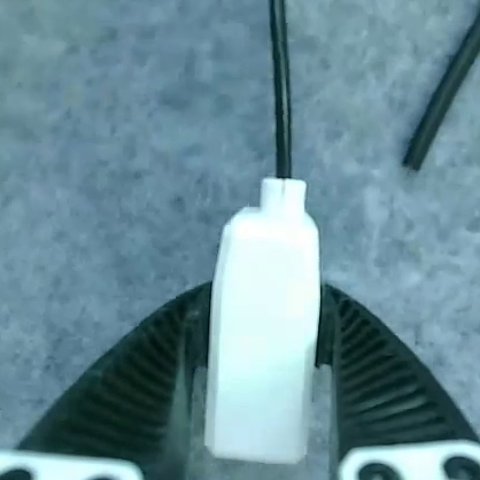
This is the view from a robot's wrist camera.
Input: Judging by the image, how wide do you think the white connector at x=263, y=368 is? Roughly is fine.
Output: about 2 centimetres
Input: Need the white connector at x=263, y=368's length. Roughly is fine.
Output: about 6 centimetres
